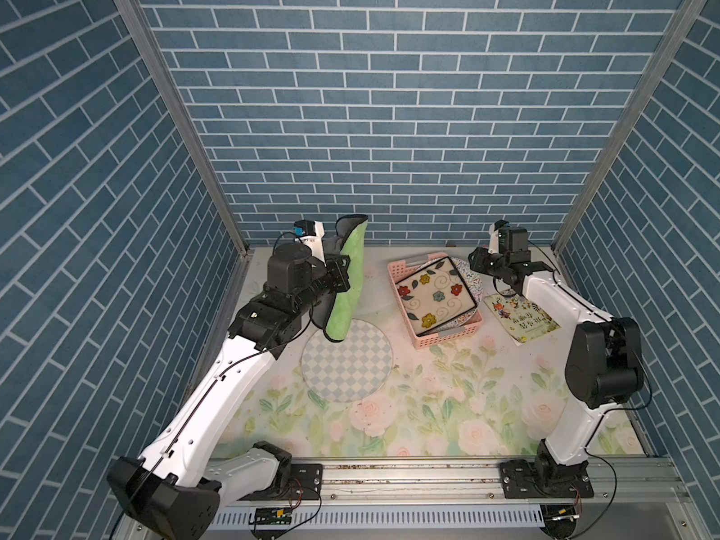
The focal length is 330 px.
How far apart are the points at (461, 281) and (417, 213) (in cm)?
30.2
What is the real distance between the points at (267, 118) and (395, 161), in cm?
37.4
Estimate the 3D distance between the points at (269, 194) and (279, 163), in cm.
13.1
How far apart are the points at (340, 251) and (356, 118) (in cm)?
43.9
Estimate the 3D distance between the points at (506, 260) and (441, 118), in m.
0.43
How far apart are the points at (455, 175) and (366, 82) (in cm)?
37.6
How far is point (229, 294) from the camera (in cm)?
115.4
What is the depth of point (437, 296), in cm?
102.4
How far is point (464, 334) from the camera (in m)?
0.97
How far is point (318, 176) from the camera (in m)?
1.04
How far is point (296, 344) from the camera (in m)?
0.97
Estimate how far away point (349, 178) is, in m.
1.05
